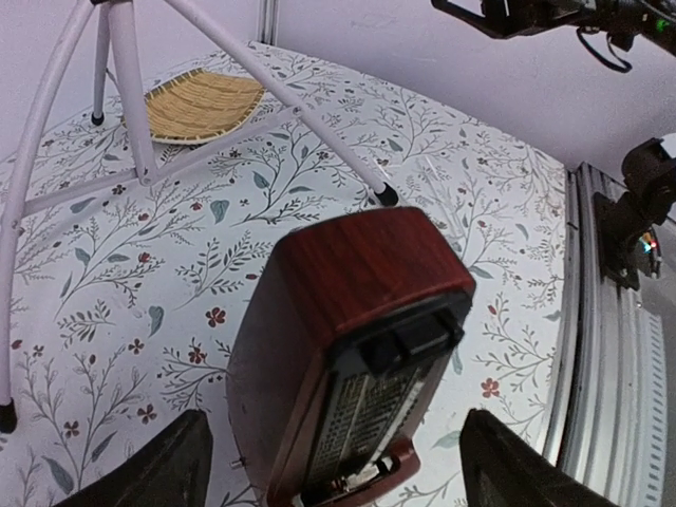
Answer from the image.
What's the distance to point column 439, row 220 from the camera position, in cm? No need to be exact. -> 38 centimetres
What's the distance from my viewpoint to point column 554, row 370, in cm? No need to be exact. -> 28 centimetres
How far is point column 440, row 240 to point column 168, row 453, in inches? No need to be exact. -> 3 inches
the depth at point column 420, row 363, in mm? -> 65 millimetres
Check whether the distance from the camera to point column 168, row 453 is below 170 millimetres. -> yes
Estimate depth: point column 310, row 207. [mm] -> 364 millimetres
